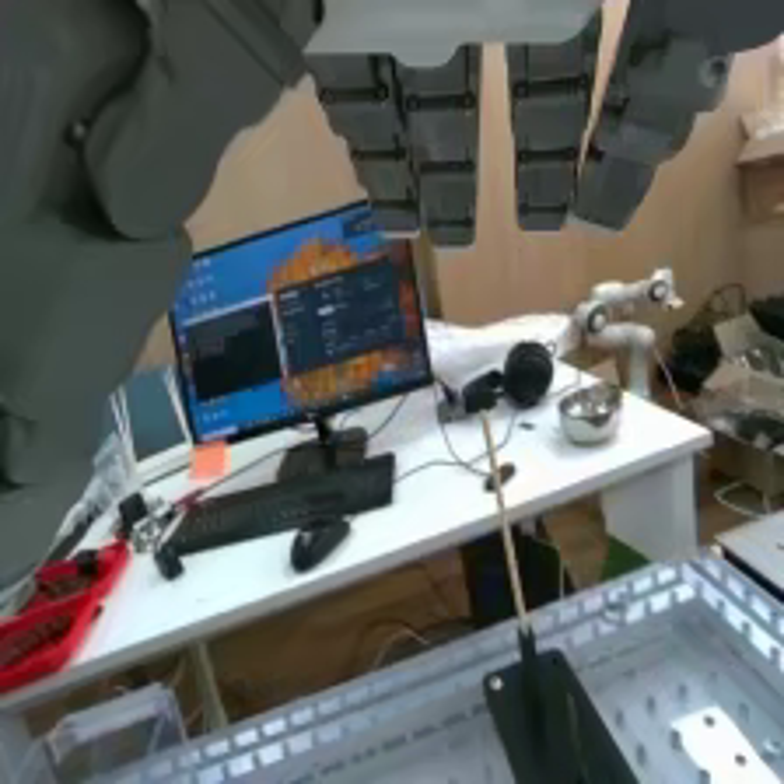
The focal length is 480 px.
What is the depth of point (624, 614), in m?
0.416
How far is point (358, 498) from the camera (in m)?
0.857
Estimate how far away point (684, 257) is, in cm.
287.3
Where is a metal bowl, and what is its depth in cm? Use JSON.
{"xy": [593, 414], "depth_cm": 82.1}
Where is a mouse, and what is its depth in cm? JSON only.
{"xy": [313, 544], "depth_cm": 73.6}
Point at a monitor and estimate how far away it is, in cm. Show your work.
Location: (313, 320)
Endpoints: (178, 362), (419, 301)
Apparent span = √((419 - 178)² + (362 - 301)²) = 249 px
Real span ≈ 53.8 cm
Distance from the camera = focal length · real span / apparent span = 480 · 53.8 / 249 = 103.7 cm
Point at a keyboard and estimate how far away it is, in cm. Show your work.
Location: (288, 505)
Endpoints: (177, 532), (395, 479)
Apparent span = √((395 - 177)² + (532 - 479)²) = 224 px
Real span ≈ 43.3 cm
Distance from the camera = focal length · real span / apparent span = 480 · 43.3 / 224 = 92.8 cm
